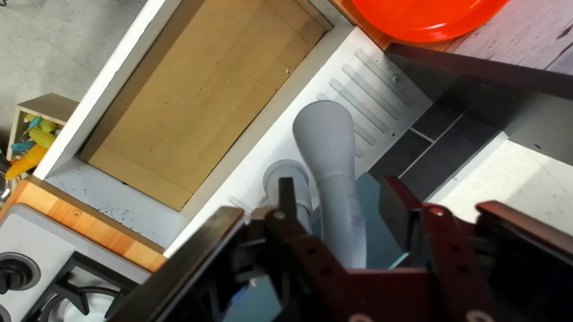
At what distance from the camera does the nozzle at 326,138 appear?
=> 18.0 cm
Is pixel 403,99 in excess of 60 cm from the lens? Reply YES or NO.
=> NO
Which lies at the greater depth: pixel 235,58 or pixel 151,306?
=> pixel 235,58
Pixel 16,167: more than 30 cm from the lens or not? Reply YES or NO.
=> YES
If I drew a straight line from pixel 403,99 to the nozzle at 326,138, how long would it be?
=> 19.7 cm
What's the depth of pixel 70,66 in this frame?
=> 82.8 cm
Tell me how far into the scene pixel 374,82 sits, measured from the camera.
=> 33.2 cm
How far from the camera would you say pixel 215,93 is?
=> 41.5 cm
